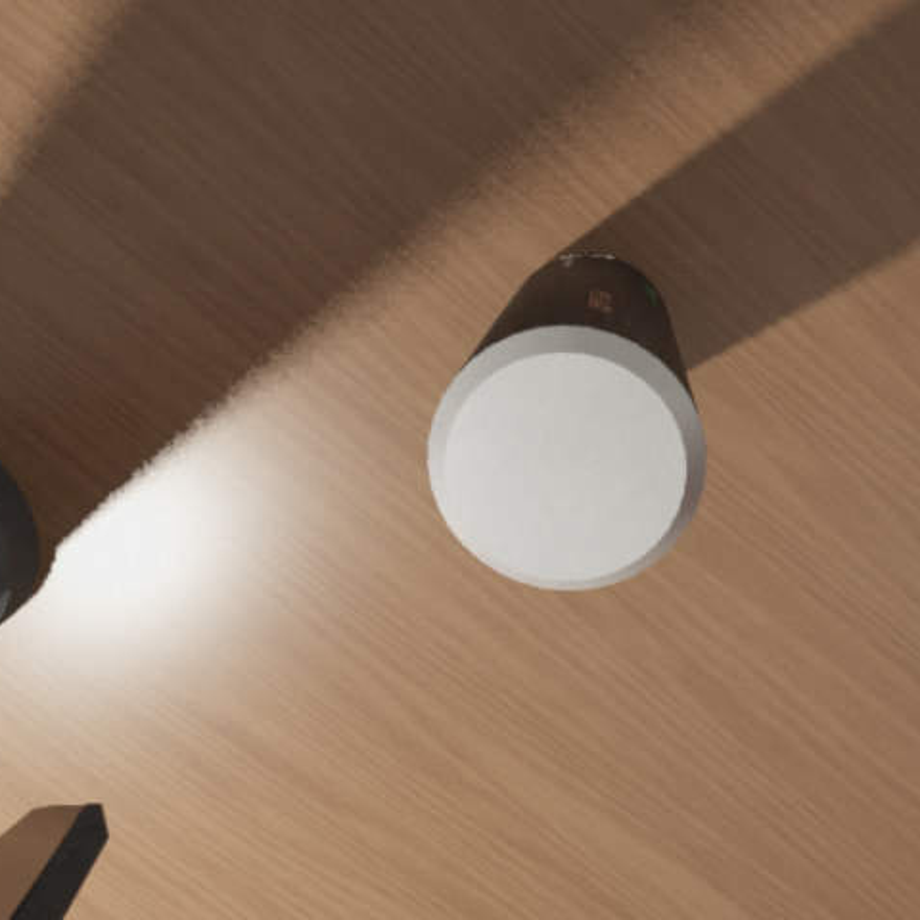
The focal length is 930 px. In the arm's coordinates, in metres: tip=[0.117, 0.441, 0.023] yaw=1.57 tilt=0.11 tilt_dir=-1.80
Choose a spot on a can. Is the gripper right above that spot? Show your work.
Can: pixel (572, 432)
Where the gripper would land: (621, 506)
Gap right in the image ≈ -0.010 m
Gap up in the image ≈ 0.014 m
Image right, in the arm's axes = (cos(yaw), sin(yaw)) = (cos(1.57), sin(1.57)) = (0.001, 1.000)
Image up, in the arm's axes = (-sin(yaw), cos(yaw)) = (-1.000, 0.001)
Move = gap right × image right + gap up × image up = -0.010 × (0.001, 1.000) + 0.014 × (-1.000, 0.001) = (-0.014, -0.010) m
Target = tip + move = (0.117, 0.441) + (-0.014, -0.010) = (0.103, 0.431) m
Distance to move = √((-0.014)² + (-0.010)²) = 0.017 m
Lined up (within 0.02 m)? 0.017 < 0.02, so yes
